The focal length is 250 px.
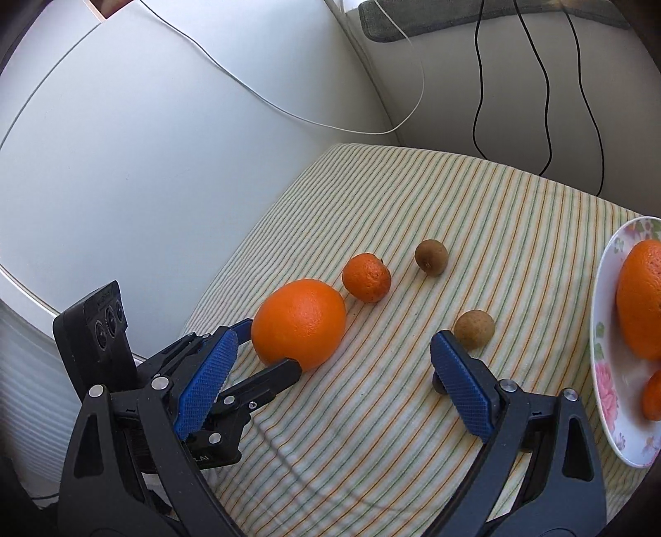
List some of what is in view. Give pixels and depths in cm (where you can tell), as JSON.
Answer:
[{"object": "large orange", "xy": [298, 324], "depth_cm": 16.1}, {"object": "flowered plate", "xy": [607, 372]}]

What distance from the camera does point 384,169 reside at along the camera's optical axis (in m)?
0.284

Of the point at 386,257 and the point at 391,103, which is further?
the point at 391,103

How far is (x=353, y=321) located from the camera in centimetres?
20.1

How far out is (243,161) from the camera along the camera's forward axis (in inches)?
12.23

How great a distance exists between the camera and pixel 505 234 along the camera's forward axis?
17.0cm

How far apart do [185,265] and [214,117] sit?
0.199 metres

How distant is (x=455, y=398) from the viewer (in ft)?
0.260

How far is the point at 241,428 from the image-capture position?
109 mm

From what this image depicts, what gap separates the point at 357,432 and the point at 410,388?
0.048m

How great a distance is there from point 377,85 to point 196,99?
32.7 cm

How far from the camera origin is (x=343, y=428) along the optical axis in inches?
5.95

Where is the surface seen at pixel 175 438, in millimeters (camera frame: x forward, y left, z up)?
(43, 39, -45)

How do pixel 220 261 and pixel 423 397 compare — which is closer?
pixel 423 397

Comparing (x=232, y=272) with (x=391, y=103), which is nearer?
(x=232, y=272)

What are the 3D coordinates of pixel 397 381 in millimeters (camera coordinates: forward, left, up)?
(157, -45, -83)

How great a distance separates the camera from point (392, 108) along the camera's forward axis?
42.0 centimetres

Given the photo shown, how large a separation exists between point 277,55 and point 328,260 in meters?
0.304
